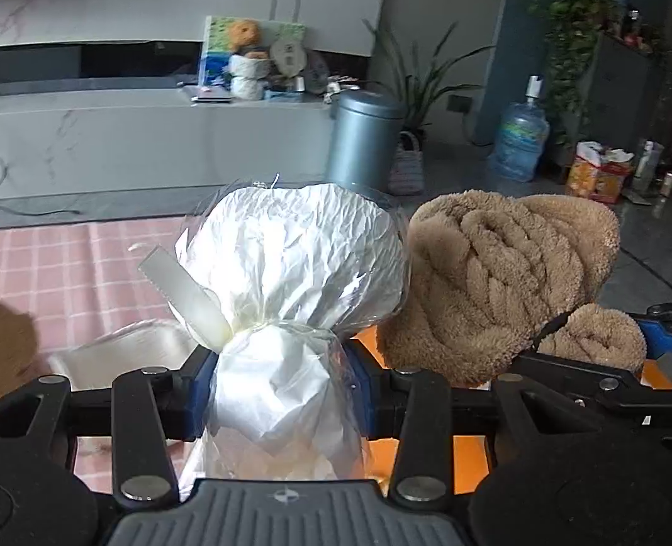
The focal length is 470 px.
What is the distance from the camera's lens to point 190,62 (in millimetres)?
1531

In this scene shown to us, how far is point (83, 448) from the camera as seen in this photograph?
0.928 feet

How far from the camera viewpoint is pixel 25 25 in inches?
45.20

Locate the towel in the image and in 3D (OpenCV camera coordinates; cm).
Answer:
(504, 273), at (6.4, 0.1, 17.1)

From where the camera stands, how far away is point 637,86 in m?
2.409

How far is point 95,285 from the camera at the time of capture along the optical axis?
0.436 meters

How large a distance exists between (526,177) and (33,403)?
2.593m

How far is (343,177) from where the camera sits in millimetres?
1636

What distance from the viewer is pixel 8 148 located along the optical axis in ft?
3.767

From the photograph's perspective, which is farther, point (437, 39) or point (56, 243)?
point (437, 39)

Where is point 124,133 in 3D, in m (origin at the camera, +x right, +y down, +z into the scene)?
(-0.660, -0.434, 1.324)

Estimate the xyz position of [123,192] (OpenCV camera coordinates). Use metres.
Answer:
(-0.702, -0.262, 1.434)

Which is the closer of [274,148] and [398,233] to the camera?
[398,233]

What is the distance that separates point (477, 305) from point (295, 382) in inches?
3.60

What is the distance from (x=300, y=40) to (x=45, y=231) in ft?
4.706

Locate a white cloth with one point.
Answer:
[120,361]

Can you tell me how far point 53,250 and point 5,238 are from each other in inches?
2.91

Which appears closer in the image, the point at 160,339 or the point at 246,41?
the point at 160,339

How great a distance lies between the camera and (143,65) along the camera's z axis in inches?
57.12
